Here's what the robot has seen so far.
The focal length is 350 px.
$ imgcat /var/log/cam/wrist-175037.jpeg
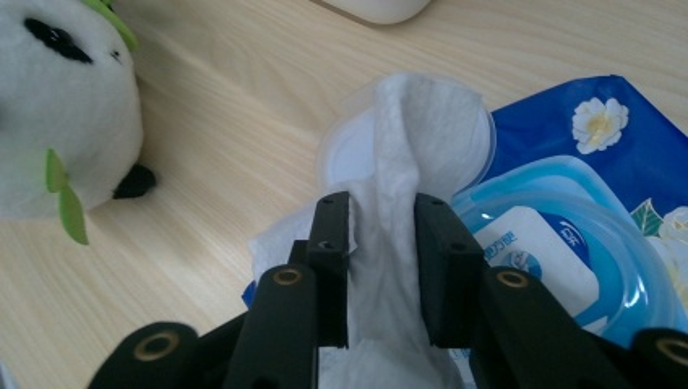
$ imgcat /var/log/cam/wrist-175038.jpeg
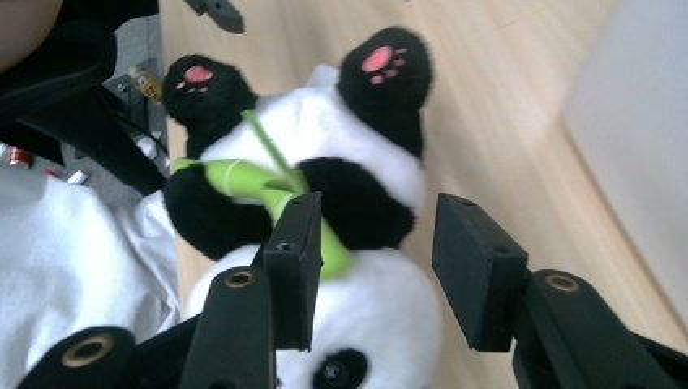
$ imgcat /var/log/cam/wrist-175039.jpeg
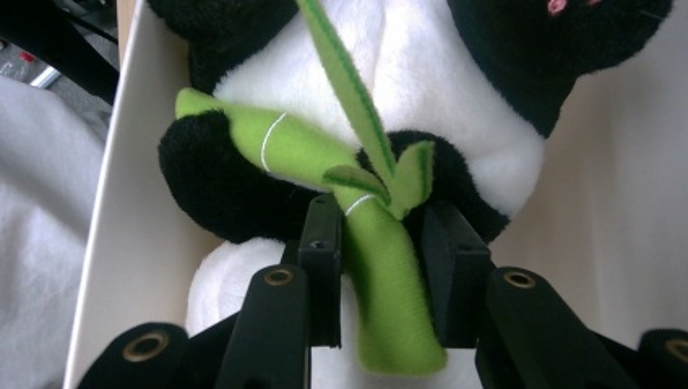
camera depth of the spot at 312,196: 4.6 inches.
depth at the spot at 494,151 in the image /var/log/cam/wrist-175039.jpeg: 3.7 inches.
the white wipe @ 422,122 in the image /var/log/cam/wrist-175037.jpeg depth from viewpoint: 5.4 inches.
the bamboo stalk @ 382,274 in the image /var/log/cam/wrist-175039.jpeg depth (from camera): 3.3 inches.
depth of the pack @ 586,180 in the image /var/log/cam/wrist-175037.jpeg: 5.7 inches.
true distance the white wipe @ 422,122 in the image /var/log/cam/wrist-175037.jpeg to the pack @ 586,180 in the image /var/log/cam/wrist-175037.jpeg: 2.9 inches.
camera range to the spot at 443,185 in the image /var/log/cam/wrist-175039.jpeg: 3.8 inches.
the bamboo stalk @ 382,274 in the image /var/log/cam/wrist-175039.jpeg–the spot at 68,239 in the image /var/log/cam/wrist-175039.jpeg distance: 14.4 inches.
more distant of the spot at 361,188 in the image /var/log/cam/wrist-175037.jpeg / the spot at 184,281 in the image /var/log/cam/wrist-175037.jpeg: The spot at 184,281 in the image /var/log/cam/wrist-175037.jpeg.
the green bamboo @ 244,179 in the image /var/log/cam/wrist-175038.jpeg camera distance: 7.0 inches.
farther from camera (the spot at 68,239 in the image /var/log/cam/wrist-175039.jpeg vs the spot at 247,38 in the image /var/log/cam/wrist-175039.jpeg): The spot at 68,239 in the image /var/log/cam/wrist-175039.jpeg.
